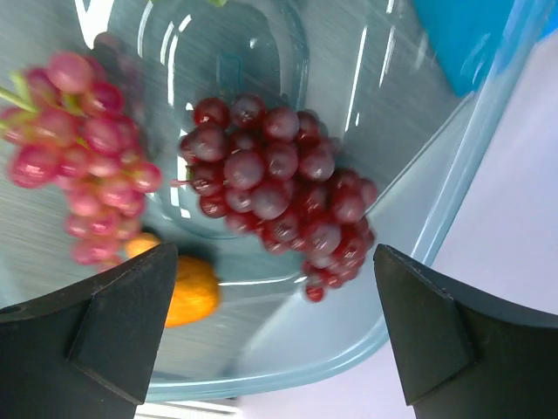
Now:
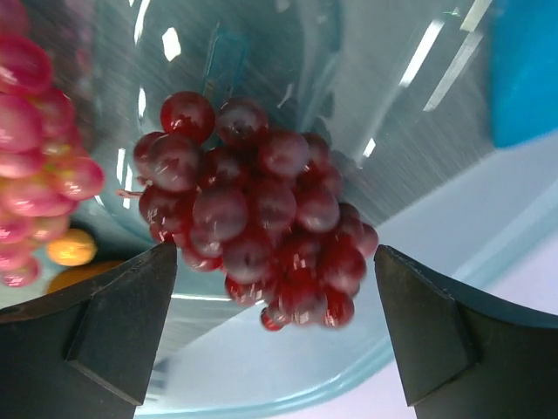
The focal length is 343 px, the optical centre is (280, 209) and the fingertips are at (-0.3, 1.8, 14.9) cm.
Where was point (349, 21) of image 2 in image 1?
[309, 27]
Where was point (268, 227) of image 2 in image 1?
[279, 173]
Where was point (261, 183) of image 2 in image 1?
[269, 146]
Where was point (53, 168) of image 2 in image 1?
[129, 171]
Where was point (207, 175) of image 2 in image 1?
[230, 150]
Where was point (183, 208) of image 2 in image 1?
[218, 175]
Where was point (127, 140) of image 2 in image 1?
[173, 151]
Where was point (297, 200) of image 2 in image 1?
[298, 157]
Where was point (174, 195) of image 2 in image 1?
[211, 165]
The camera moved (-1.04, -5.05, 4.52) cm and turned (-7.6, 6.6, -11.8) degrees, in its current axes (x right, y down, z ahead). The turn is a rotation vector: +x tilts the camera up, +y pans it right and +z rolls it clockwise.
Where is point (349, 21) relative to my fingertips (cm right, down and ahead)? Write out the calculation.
Match in image 1: (309, 27)
Lens distortion: small
Without the rotation = (309, 27) rotated by (7.6, -6.6, 11.8) degrees = (315, -27)
Disparity in y = -27 - 21 = -48 px
Pixels from centre = -27 - 209 = -236 px
Depth = (focal length * move down - pixels from centre * move ahead) / disparity = (343 * (-5.05) - (-236) * 4.52) / (-48) = (-1732.15 - (-1066.72)) / (-48) = -665.43 / (-48) = 13.9 cm
Right of the camera = (x - centre x) * depth / focal length = (349 - 280) * 13.9 / 343 = 2.8 cm
Down from the camera = (y - centre y) * depth / focal length = (21 - 209) * 13.9 / 343 = -7.6 cm
Offset = (right, down, depth) - fingertips = (2.8, -7.6, 13.9) - (-0.3, 1.8, 14.9) = (3.1, -9.4, -1.0) cm
Is that point where the fingertips would close? no
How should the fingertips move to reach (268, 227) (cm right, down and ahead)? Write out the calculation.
Match in image 1: (279, 173)
Lens distortion: small
Without the rotation = (279, 173) rotated by (7.6, -6.6, 11.8) degrees = (251, 122)
Disparity in y = 122 - 227 = -105 px
Pixels from centre = 122 - 209 = -87 px
Depth = (focal length * move down - pixels from centre * move ahead) / disparity = (343 * (-5.05) - (-87) * 4.52) / (-105) = (-1732.15 - (-393.24)) / (-105) = -1338.91 / (-105) = 12.8 cm
Right of the camera = (x - centre x) * depth / focal length = (268 - 280) * 12.8 / 343 = -0.4 cm
Down from the camera = (y - centre y) * depth / focal length = (227 - 209) * 12.8 / 343 = 0.7 cm
Offset = (right, down, depth) - fingertips = (-0.4, 0.7, 12.8) - (-0.3, 1.8, 14.9) = (-0.1, -1.1, -2.1) cm
Is that point where the fingertips would close? no
